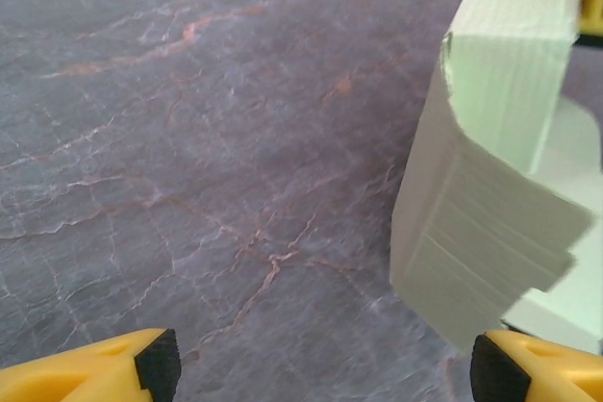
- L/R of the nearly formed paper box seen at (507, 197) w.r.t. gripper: Right
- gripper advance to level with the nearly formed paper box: 3 cm
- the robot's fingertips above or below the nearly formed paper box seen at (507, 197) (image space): Below
